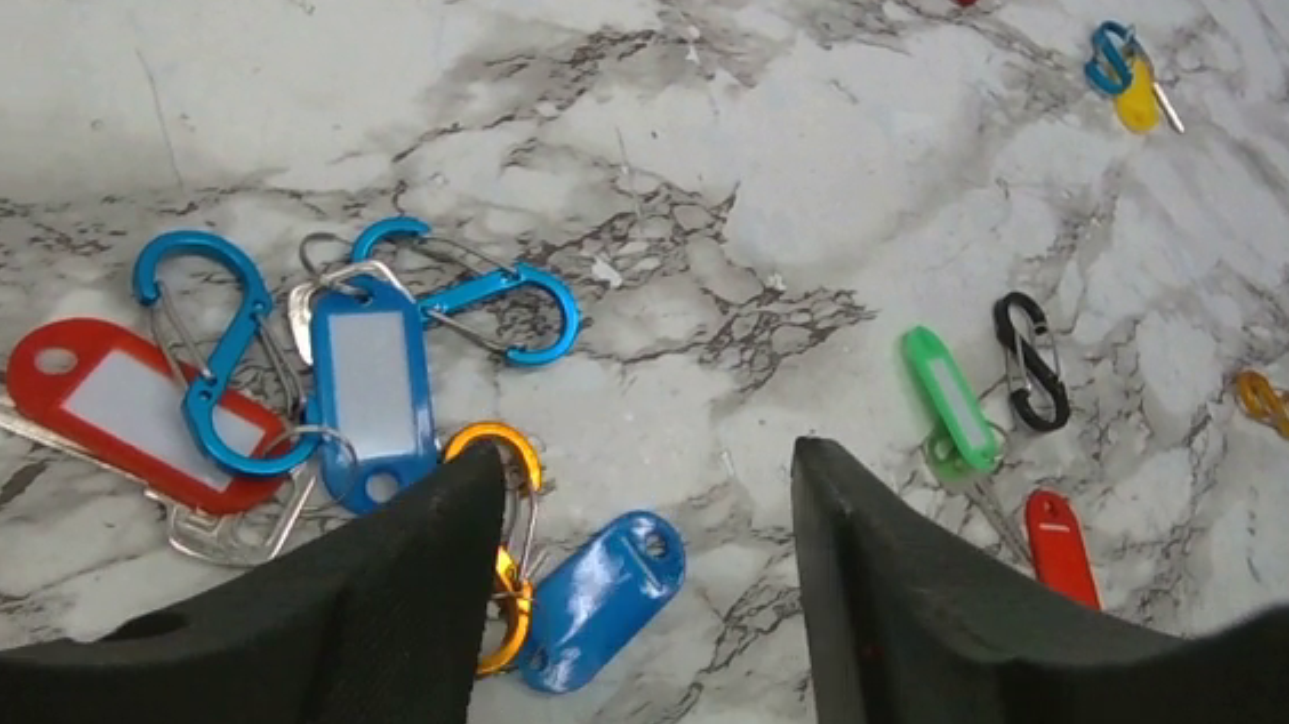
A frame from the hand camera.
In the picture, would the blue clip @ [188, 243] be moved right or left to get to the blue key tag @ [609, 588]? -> right
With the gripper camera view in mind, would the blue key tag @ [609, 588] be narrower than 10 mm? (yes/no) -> No.
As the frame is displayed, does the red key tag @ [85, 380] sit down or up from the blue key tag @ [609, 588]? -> up
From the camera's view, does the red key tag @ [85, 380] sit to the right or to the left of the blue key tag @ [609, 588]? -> left
